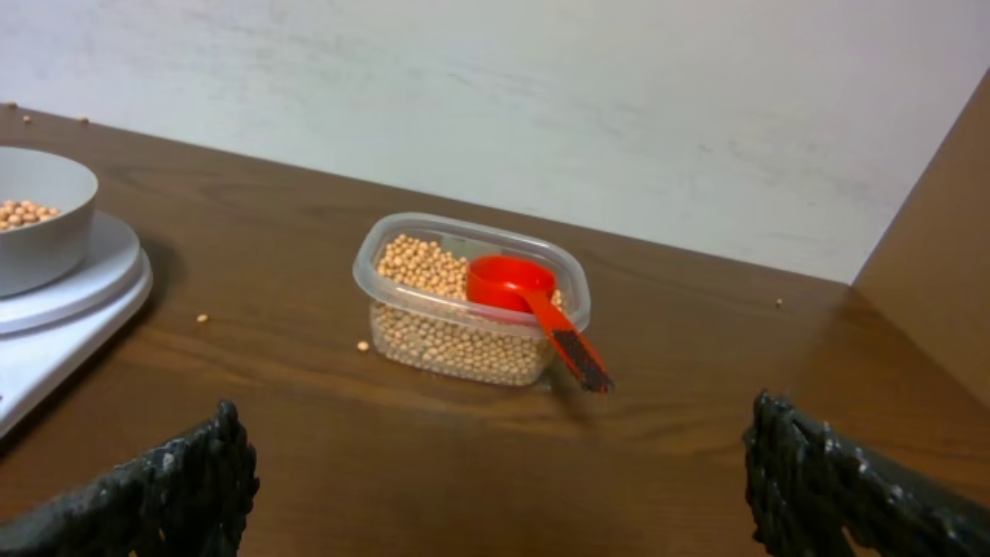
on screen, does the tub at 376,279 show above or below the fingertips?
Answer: Above.
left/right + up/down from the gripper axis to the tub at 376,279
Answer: 7.1 cm left, 5.9 cm down.
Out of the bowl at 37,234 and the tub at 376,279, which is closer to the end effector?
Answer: The tub.
